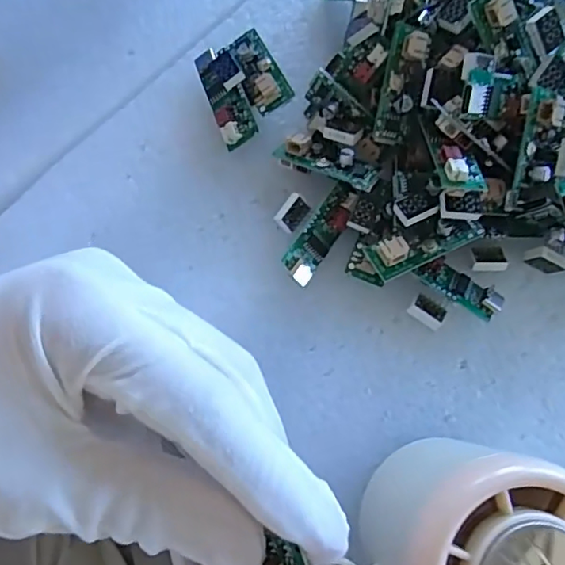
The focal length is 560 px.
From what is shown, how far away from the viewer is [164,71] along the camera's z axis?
0.215 m

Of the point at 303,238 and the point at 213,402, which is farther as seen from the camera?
the point at 303,238

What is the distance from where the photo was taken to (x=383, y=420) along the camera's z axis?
19.1cm

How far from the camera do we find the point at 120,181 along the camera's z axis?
20.6cm

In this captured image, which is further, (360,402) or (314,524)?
(360,402)

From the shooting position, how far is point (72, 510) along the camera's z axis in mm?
132

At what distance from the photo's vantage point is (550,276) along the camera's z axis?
20.1cm

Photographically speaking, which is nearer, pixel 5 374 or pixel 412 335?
pixel 5 374

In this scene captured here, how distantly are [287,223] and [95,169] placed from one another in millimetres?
75

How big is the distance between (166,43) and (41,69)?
0.050 m

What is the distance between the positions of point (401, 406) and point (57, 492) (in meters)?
0.112

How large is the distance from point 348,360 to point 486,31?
0.384ft

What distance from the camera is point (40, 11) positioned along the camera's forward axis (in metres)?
0.222

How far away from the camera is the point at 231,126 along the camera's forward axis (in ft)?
0.662

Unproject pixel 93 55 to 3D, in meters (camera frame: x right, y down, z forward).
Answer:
(-0.074, -0.089, 0.218)

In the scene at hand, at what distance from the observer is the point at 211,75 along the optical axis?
0.678 ft

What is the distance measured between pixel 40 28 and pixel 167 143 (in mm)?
75

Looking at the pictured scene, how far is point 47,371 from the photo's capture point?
0.130 m

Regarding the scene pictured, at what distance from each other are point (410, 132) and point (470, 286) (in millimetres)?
58

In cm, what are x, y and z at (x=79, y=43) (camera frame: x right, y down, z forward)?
(-8.0, -9.4, 21.9)

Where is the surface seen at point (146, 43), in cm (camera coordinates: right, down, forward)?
(-5.3, -9.4, 21.7)
